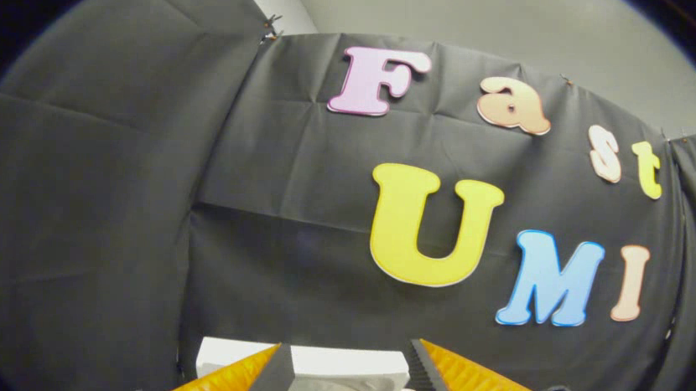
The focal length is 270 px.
Tell which is farther away: the spot at pixel (474,113) or the spot at pixel (348,311). Tell me briefly.
Probably the spot at pixel (474,113).
Is the spot at pixel (435,364) further away from the camera than the spot at pixel (426,75)? True or false?
false
Along the viewing direction, how far away is the spot at pixel (314,209)? Round it. Tell me briefly.
I'd say 78 centimeters.
Any idea how far the spot at pixel (535,300) is from the spot at pixel (474,113)? Round it. Tell me briefly.
Estimated: 71 centimeters.
Tell me the distance between the spot at pixel (314,209) and the spot at pixel (435,364). Round it. Tell me briefly.
Around 69 centimeters.
What is the depth value of the spot at pixel (535,300)? Round it. Tell me briefly.
Roughly 60 centimeters.
